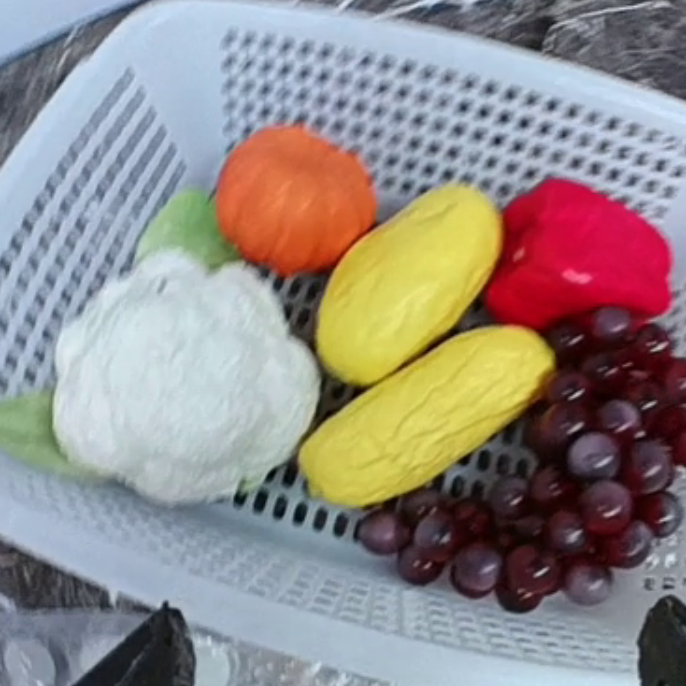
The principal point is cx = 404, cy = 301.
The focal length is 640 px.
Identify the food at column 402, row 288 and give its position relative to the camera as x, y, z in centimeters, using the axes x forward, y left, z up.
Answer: (27.7, 0.1, 0.6)
